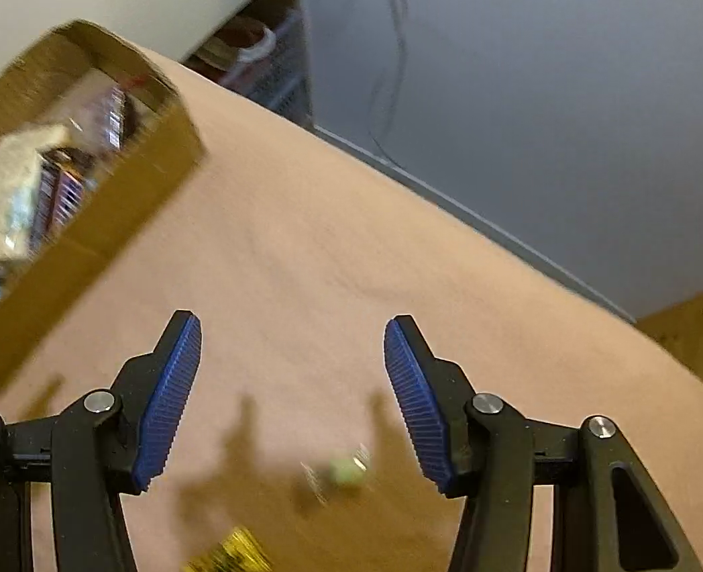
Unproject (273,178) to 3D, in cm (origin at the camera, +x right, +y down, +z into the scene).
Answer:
(-4.9, -6.7, 25.1)

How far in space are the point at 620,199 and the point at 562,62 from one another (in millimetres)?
269

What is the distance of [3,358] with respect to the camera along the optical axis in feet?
0.63

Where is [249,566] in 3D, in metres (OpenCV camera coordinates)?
(-0.049, 0.162, 0.190)

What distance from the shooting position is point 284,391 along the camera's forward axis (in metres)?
0.22

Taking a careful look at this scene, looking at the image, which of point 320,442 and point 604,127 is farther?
point 604,127

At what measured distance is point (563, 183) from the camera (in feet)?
2.14

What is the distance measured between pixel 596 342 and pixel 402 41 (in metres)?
0.56

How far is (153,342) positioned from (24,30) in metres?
0.31

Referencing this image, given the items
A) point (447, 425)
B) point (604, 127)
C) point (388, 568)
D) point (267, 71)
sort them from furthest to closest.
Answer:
point (267, 71), point (604, 127), point (388, 568), point (447, 425)

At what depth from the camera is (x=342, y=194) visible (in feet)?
0.82

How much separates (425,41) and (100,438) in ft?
2.18

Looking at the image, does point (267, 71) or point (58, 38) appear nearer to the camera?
point (58, 38)

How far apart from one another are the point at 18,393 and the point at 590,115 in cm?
72.1

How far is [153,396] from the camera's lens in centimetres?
8.0

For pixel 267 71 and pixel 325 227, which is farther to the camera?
pixel 267 71

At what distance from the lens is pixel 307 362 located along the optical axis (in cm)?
22.5

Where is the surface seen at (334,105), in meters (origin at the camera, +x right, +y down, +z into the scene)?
(-0.031, -0.398, 0.856)

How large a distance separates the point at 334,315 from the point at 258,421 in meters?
0.07

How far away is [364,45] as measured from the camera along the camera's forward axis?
64.1 centimetres

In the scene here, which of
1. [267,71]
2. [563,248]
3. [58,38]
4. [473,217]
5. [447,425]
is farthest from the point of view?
[473,217]

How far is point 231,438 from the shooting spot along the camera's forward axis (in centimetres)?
21.3

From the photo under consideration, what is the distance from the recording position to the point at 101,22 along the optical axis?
0.979 feet
